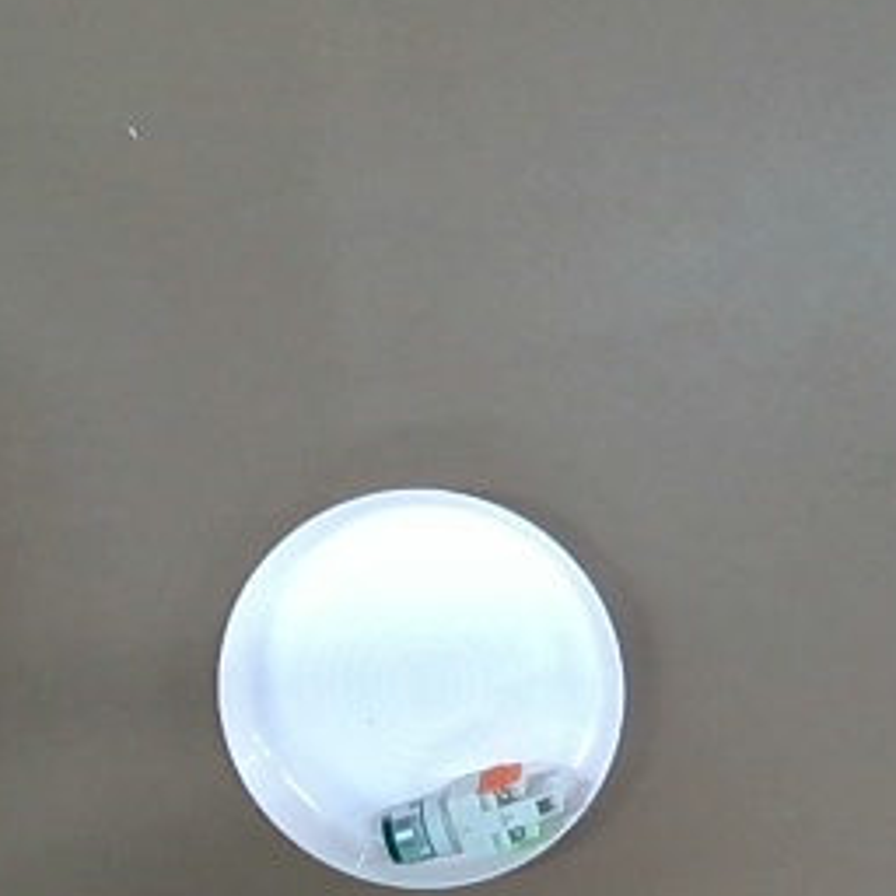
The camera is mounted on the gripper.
Question: The plate at 418,642 width?
Answer: 183 millimetres

Question: what depth is the plate at 418,642 at
Answer: 623 millimetres

